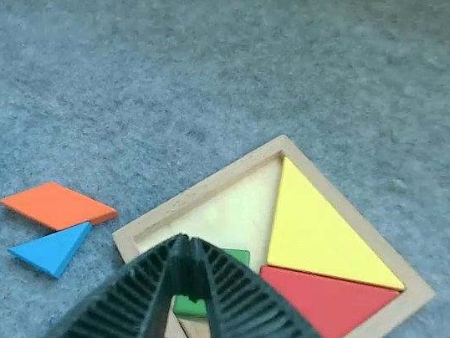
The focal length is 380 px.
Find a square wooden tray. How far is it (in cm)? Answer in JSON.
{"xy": [202, 192], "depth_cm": 22.7}
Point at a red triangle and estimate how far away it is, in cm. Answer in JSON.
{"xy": [323, 302], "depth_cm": 18.6}
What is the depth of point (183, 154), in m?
0.249
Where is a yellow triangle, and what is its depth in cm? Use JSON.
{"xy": [317, 233], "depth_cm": 20.4}
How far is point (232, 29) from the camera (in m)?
0.307
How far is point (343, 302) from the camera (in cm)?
18.5
